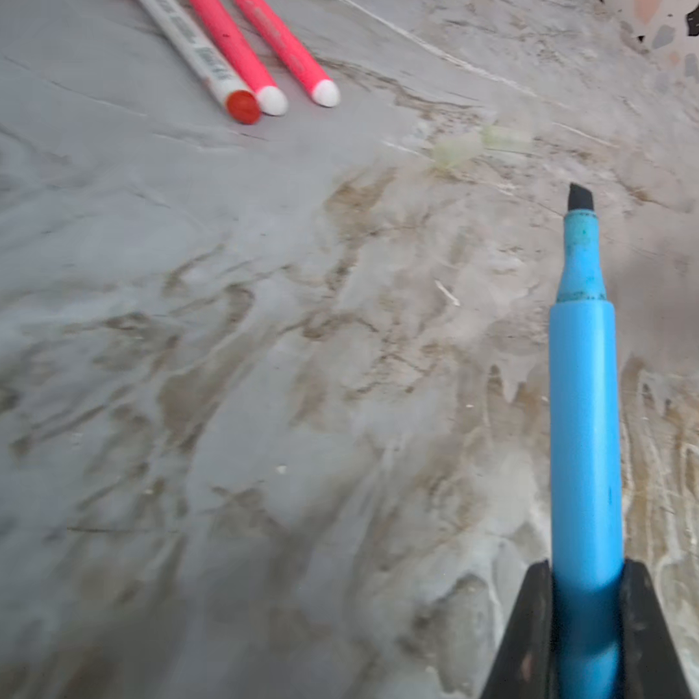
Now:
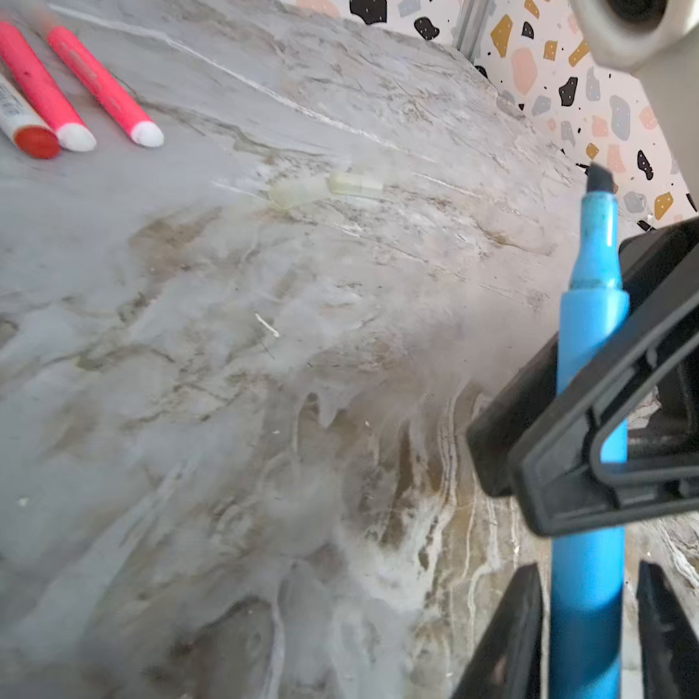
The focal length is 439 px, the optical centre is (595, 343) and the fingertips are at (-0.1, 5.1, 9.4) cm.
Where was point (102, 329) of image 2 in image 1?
[316, 298]
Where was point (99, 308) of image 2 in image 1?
[311, 276]
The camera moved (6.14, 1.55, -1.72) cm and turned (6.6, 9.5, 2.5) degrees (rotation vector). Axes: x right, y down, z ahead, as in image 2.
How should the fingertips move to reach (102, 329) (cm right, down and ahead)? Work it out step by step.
Same point in image 1: (316, 298)
Lens distortion: small
With the camera's turn undone = (316, 298) rotated by (-6.6, -9.5, -2.5) degrees = (201, 362)
Shift in x = 201 − 102 = 99 px
Pixels from centre = 201 − 595 = -394 px
Depth = (focal length × move right − pixels from centre × move ahead) / shift = (439 × 6.14 − (-394) × (-1.72)) / 99 = (2695.46 − 677.68) / 99 = 2017.78 / 99 = 20.4 cm
Right of the camera = (x − centre x) × depth / focal length = (102 − 595) × 20.4 / 439 = -22.9 cm
Down from the camera = (y − centre y) × depth / focal length = (329 − 343) × 20.4 / 439 = -0.7 cm
Offset = (right, down, depth) − fingertips = (-22.9, -0.7, 20.4) − (-0.1, 5.1, 9.4) = (-22.8, -5.8, 11.0) cm
Would closing now pinch that exact spot? no
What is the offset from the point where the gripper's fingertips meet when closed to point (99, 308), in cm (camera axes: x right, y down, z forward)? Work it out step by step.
Same point in image 1: (311, 276)
Lens distortion: small
With the camera's turn undone = (311, 276) rotated by (-6.6, -9.5, -2.5) degrees = (196, 337)
Shift in x = 196 − 99 = 97 px
Pixels from centre = 196 − 595 = -399 px
Depth = (focal length × move right − pixels from centre × move ahead) / shift = (439 × 6.14 − (-399) × (-1.72)) / 97 = (2695.46 − 686.28) / 97 = 2009.18 / 97 = 20.7 cm
Right of the camera = (x − centre x) × depth / focal length = (99 − 595) × 20.7 / 439 = -23.4 cm
Down from the camera = (y − centre y) × depth / focal length = (308 − 343) × 20.7 / 439 = -1.7 cm
Offset = (right, down, depth) − fingertips = (-23.4, -1.7, 20.7) − (-0.1, 5.1, 9.4) = (-23.3, -6.8, 11.3) cm
Would closing now pinch that exact spot? no
